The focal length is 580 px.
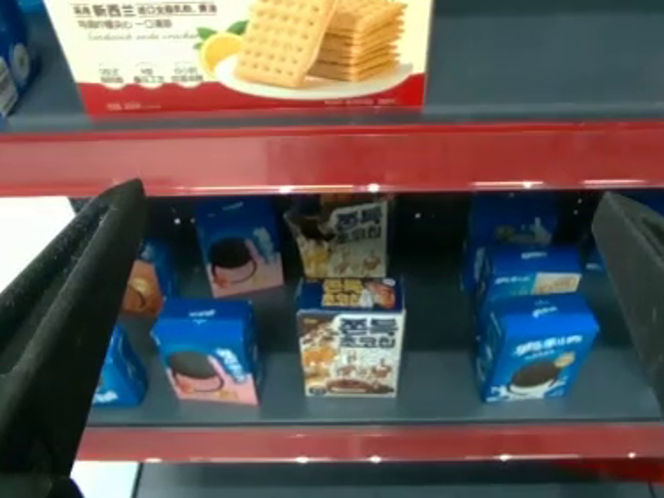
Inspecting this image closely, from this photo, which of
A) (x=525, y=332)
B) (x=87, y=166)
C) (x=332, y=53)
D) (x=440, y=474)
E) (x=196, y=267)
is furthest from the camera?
(x=440, y=474)

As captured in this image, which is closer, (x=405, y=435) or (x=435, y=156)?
(x=435, y=156)

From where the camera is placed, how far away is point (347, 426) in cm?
65.7

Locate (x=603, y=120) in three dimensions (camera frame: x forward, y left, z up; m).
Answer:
(0.335, -0.156, 0.073)

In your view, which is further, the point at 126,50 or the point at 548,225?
the point at 548,225

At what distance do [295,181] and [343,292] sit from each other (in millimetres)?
250

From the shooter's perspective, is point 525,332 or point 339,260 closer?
point 525,332

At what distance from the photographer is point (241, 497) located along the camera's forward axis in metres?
0.935

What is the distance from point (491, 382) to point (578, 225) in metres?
0.276

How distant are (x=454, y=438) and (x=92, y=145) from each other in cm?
50.6

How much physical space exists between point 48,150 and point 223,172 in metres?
0.105

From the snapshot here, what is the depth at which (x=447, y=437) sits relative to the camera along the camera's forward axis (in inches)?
25.96

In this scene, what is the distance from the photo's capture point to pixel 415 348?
0.716 meters

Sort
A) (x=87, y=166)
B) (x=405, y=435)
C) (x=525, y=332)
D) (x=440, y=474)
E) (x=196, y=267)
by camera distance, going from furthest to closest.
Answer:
(x=440, y=474), (x=196, y=267), (x=405, y=435), (x=525, y=332), (x=87, y=166)

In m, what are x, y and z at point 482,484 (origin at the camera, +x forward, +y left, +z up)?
(0.950, -0.244, -0.382)

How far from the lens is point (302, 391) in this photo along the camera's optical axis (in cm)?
68.2

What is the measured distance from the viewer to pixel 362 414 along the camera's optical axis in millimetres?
664

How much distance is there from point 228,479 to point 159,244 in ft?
1.473

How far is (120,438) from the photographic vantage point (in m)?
0.659

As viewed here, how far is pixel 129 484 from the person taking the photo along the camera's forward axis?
0.934m

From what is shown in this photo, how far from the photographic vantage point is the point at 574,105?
34.3cm

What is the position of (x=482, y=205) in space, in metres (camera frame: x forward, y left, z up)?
(0.706, -0.182, 0.052)

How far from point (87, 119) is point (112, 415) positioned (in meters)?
0.431
